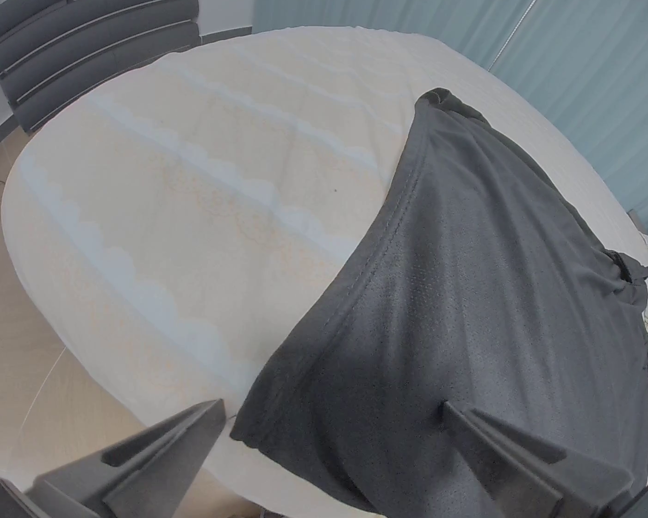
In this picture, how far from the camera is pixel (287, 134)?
160 mm

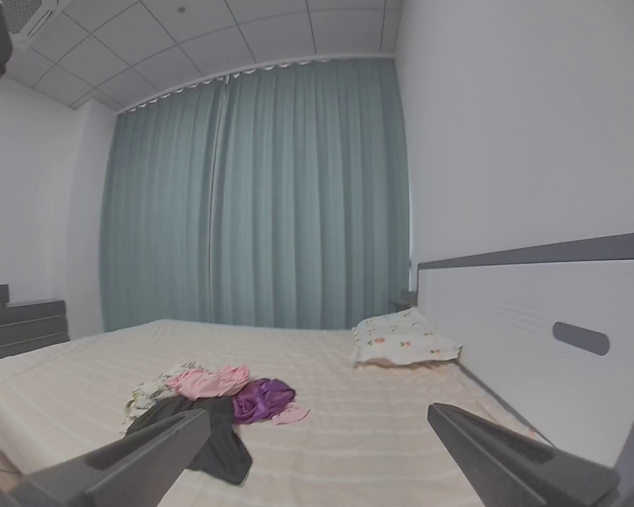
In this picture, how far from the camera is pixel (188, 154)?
2175 mm

